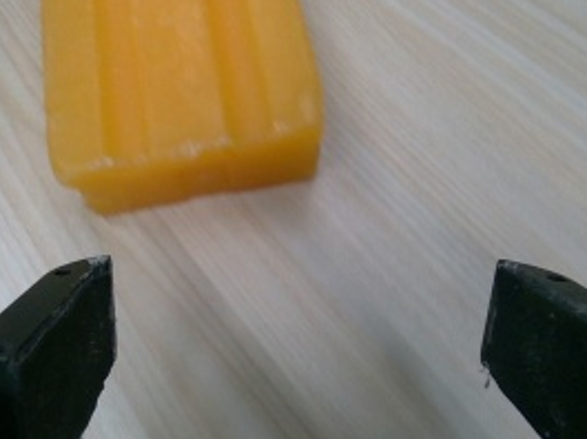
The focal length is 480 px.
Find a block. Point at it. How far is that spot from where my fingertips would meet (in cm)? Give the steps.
Where the fingertips would meet: pixel (289, 273), depth ≈ 11.2 cm
Block: pixel (178, 80), depth ≈ 12.2 cm
Ahead = object depth − fingertip depth = 12.2 − 11.2 = 1.0 cm
Right of the fingertips ≈ -2.7 cm
Down from the fingertips ≈ -4.8 cm
Total distance = √(ahead² + right² + down²) = √(1.0² + (-2.7)² + (-4.8)²) = 5.6 cm
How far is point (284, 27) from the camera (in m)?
0.13
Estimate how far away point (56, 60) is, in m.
0.12
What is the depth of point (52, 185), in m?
0.15
